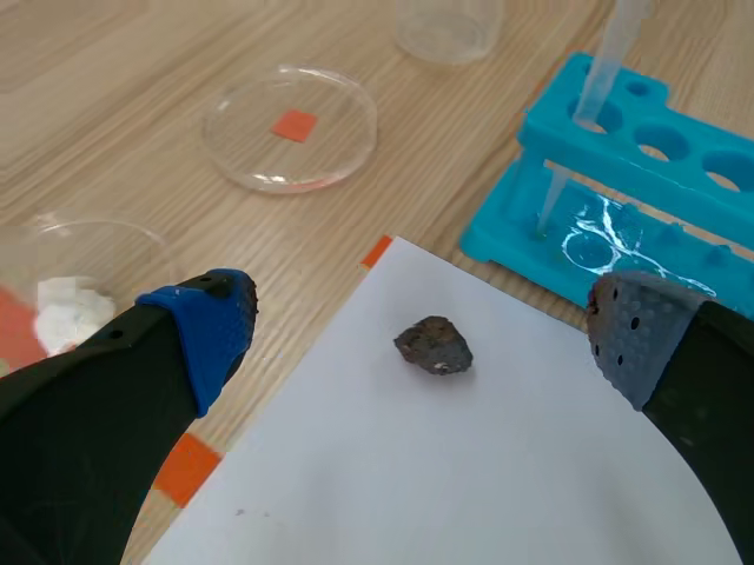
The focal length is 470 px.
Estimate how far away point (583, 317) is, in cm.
19.4
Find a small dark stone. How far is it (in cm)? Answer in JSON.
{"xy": [434, 346], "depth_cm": 16.5}
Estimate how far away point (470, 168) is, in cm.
23.7
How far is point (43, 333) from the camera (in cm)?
17.2
